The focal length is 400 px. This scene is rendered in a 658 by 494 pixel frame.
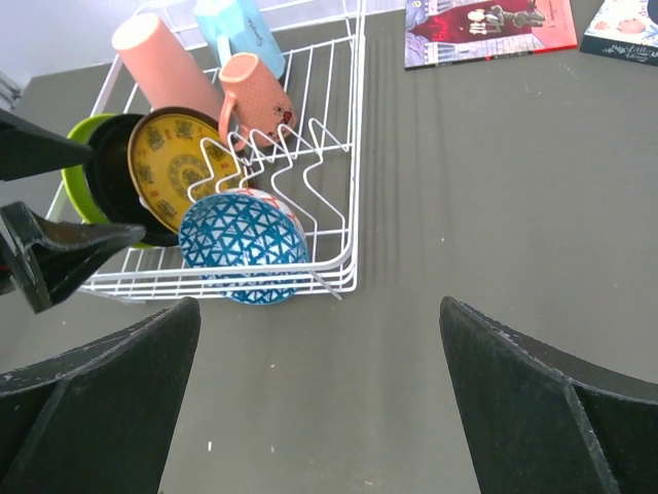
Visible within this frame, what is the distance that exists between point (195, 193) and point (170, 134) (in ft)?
0.22

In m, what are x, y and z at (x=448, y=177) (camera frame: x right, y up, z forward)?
(0.127, 0.077, 0.428)

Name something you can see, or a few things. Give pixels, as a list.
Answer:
- rack (355, 154)

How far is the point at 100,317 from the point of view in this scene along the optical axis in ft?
1.52

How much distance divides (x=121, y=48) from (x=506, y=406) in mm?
494

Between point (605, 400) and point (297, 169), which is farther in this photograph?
point (297, 169)

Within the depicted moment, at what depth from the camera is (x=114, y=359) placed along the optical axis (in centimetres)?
8.9

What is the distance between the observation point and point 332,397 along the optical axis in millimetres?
357

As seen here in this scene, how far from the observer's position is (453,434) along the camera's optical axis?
0.32 metres

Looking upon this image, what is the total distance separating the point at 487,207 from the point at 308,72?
31.8 centimetres

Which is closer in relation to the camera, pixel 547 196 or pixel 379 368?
pixel 379 368

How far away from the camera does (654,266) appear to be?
1.104 feet

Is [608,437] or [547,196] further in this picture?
[547,196]

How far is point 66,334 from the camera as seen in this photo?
0.47 meters

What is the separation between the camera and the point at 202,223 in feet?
1.17

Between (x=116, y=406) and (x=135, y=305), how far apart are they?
0.41m

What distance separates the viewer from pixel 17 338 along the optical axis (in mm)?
483

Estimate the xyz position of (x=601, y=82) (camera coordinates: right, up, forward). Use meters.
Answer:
(0.295, 0.181, 0.430)
